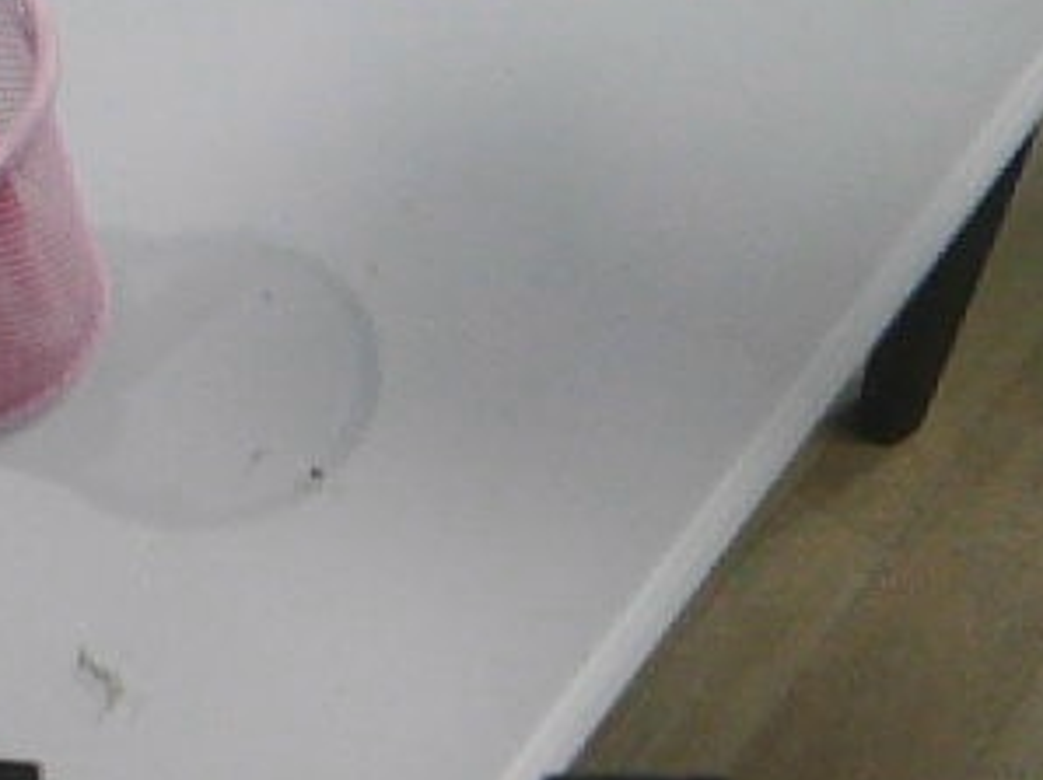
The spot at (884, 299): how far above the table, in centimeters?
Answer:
Around 0.0cm
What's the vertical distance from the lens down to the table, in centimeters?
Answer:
Around 38.3cm
